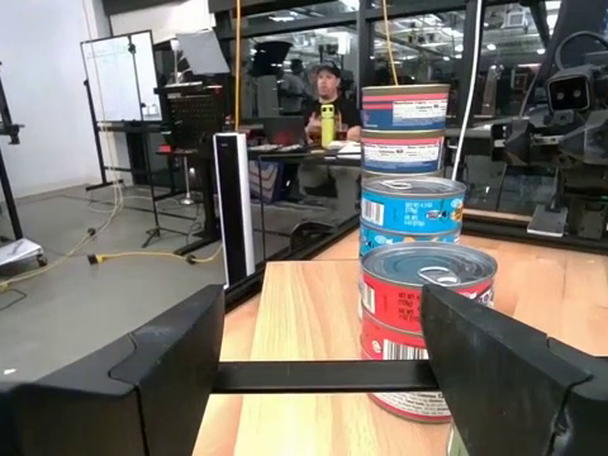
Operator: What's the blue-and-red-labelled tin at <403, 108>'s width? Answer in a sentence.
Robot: The estimated width of the blue-and-red-labelled tin at <403, 108> is 3.9 cm.
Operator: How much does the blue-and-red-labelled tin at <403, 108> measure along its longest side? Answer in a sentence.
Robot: Measured along its longest side, the blue-and-red-labelled tin at <403, 108> is about 7.9 cm.
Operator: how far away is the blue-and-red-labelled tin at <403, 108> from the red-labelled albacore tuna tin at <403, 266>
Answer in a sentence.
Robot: The straight-line distance between the red-labelled albacore tuna tin at <403, 266> and the blue-and-red-labelled tin at <403, 108> is 17.8 cm.
